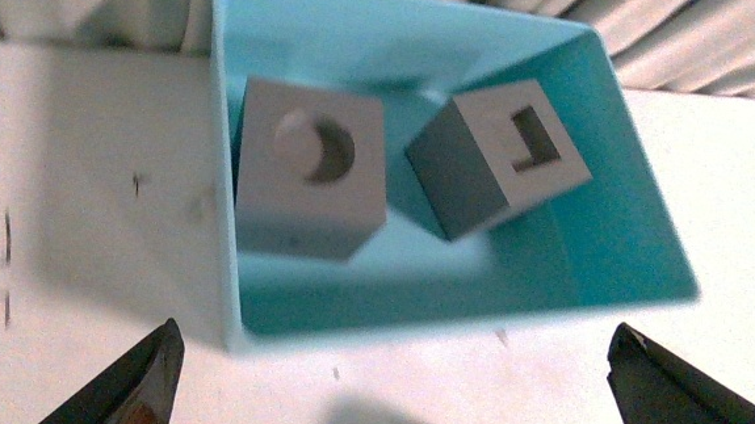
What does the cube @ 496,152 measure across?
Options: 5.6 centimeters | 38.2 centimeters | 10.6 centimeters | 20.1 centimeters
10.6 centimeters
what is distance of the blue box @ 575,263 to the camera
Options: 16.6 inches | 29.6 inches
16.6 inches
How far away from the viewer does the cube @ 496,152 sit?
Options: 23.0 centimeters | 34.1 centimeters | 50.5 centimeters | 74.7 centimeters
34.1 centimeters
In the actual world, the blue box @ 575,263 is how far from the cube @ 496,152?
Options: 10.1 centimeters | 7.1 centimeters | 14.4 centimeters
14.4 centimeters
